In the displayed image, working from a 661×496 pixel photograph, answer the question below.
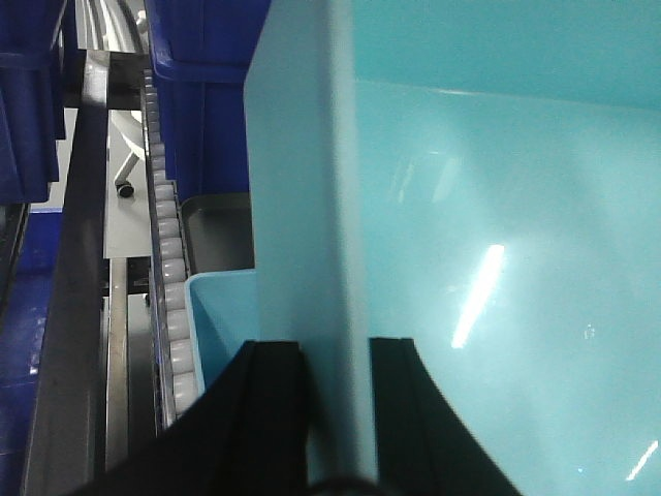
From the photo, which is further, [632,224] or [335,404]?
[632,224]

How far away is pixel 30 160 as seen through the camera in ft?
1.805

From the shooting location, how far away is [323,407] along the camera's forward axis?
3.93 inches

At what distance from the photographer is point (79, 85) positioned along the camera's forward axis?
33.35 inches

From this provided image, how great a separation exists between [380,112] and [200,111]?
373 millimetres

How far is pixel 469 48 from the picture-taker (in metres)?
0.219

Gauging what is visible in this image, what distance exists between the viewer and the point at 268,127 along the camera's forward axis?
15.4 centimetres

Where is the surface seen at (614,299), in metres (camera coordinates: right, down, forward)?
(0.137, 0.034, 0.237)

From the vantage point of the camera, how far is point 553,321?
22.3 cm

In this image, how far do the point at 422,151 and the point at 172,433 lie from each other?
6.69 inches

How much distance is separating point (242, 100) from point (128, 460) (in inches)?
20.46

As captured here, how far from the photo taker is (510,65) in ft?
0.766

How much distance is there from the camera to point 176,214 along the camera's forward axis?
0.608 m

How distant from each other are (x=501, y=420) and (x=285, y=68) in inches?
6.24

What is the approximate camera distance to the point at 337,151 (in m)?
0.099

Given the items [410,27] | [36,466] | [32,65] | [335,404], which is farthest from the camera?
[32,65]

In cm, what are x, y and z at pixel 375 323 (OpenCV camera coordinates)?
(2.2, 3.8, 19.5)

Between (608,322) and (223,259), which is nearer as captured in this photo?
(608,322)

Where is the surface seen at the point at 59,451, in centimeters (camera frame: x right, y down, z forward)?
(-17.0, 14.9, 33.8)

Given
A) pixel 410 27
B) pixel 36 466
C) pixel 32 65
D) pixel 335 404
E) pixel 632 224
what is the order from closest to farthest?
pixel 335 404 < pixel 410 27 < pixel 632 224 < pixel 36 466 < pixel 32 65

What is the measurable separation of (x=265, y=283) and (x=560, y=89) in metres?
0.183

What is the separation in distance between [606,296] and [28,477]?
1.213 ft
